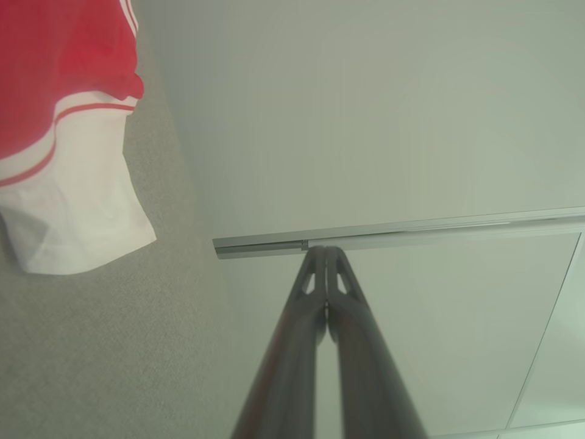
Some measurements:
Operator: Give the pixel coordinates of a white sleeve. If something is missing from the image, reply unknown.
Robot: (75,208)
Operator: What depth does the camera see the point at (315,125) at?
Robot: About 64.3 cm
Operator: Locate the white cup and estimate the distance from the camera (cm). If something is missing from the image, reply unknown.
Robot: unknown
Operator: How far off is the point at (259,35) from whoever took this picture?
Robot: About 58.0 cm
